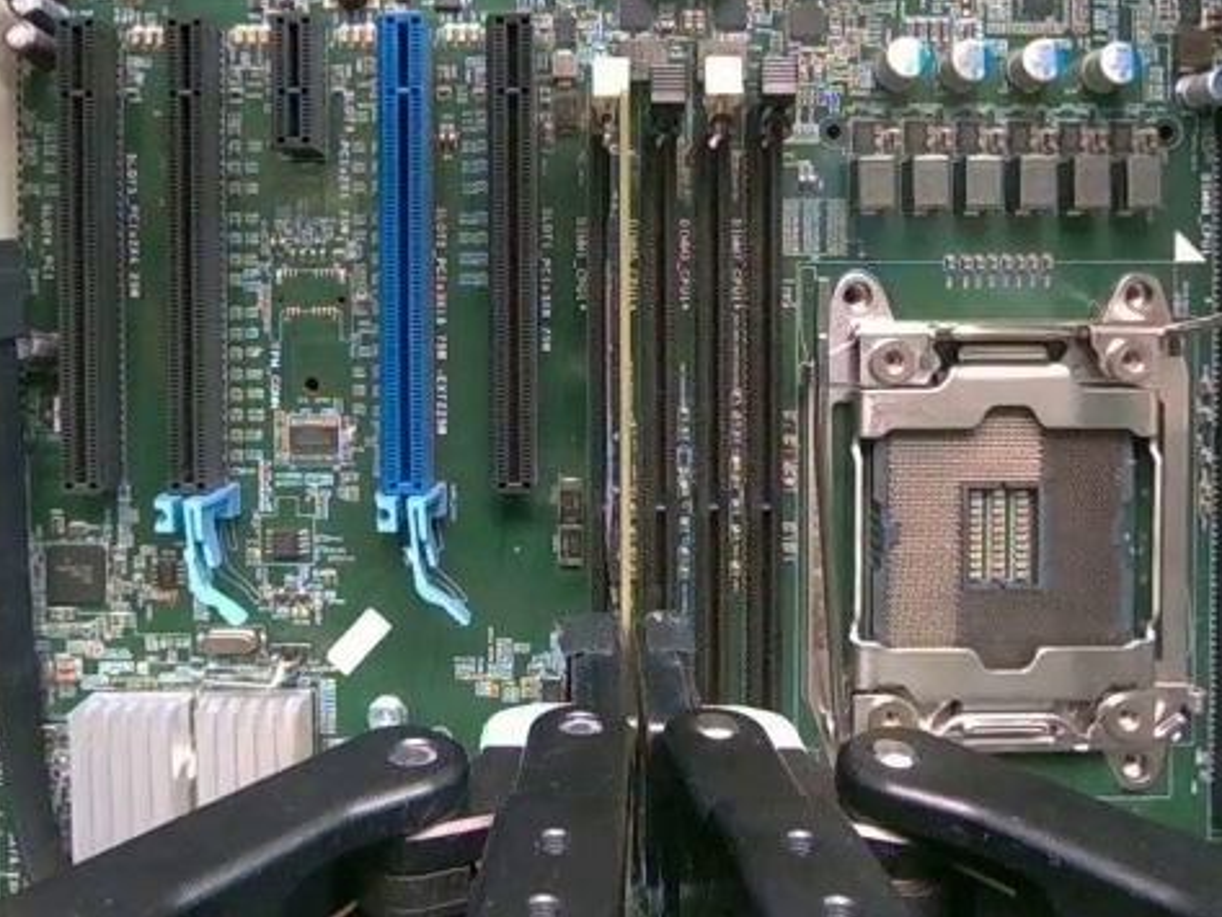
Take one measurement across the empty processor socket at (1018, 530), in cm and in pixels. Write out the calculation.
Physical size ≈ 7.5 cm
Edges: (807, 529), (1187, 532)
Size in pixels = √((1187 - 807)² + (532 - 529)²) = 380 px
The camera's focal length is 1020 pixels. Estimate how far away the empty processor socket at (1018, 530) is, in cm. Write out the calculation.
Depth = focal length × physical size / size in pixels = 1020 × 7.5 / 380 = 20.1 cm
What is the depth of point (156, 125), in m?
0.199
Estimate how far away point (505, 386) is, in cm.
19.5
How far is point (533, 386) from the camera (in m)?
0.196
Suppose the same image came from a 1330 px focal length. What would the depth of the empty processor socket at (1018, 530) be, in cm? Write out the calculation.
Depth = focal length × physical size / size in pixels = 1330 × 7.5 / 380 = 26.2 cm
